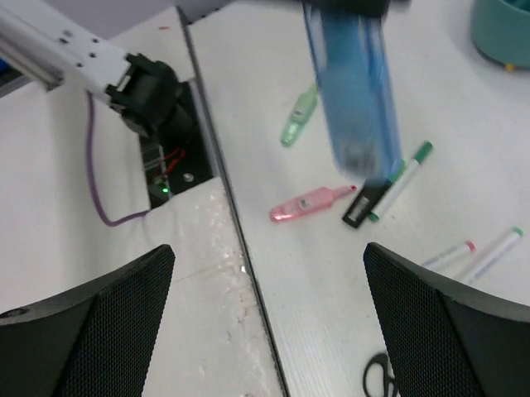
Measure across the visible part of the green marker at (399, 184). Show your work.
Physical span ≈ 12.4 cm
Endpoints: (372, 219), (431, 143)
Span in pixels = √((431 - 372)² + (219 - 143)²) = 96 px
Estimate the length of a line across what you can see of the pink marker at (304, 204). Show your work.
Physical span ≈ 11.8 cm
Endpoints: (270, 216), (355, 187)
Span in pixels = √((355 - 270)² + (216 - 187)²) = 90 px
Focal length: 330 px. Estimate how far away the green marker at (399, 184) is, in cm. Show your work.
Depth = focal length · physical span / span in pixels = 330 · 12.4 / 96 = 42.6 cm
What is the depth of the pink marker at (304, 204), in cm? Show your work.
Depth = focal length · physical span / span in pixels = 330 · 11.8 / 90 = 43.3 cm
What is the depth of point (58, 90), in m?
0.66
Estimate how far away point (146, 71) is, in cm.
39.6
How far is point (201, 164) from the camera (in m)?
0.49
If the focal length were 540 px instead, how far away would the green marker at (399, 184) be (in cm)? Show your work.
Depth = focal length · physical span / span in pixels = 540 · 12.4 / 96 = 69.8 cm
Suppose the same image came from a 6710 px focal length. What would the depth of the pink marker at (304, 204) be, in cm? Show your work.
Depth = focal length · physical span / span in pixels = 6710 · 11.8 / 90 = 879.8 cm
